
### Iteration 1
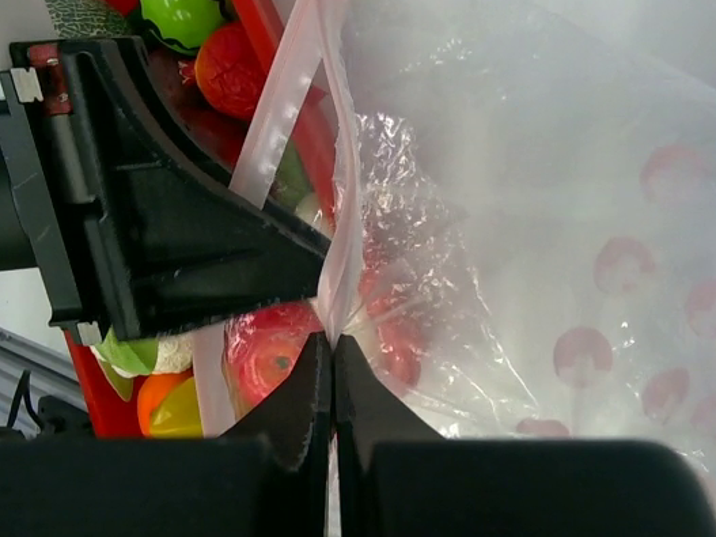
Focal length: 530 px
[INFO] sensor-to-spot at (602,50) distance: 31.7 centimetres
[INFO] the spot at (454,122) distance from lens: 35.4 centimetres
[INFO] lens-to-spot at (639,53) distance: 30.8 centimetres
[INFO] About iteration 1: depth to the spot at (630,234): 31.6 centimetres
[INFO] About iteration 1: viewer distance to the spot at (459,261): 34.8 centimetres

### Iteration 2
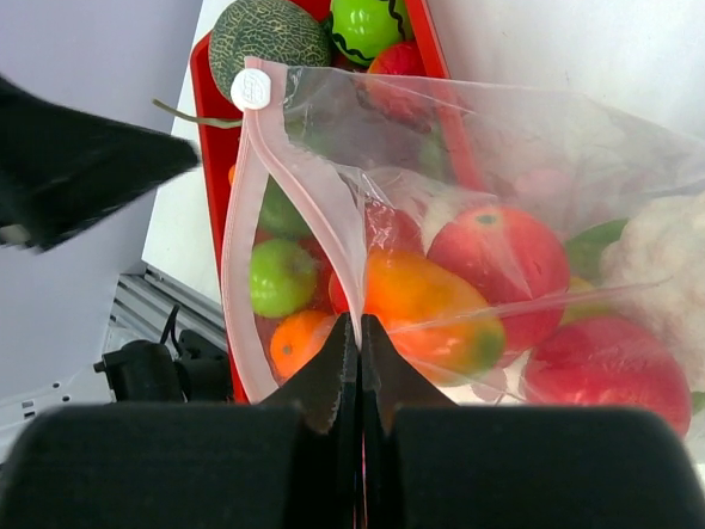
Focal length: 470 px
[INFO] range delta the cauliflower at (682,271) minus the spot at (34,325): -40.7 centimetres
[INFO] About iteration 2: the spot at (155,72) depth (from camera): 72.5 centimetres
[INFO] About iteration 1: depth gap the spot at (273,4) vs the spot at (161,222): 24.1 centimetres
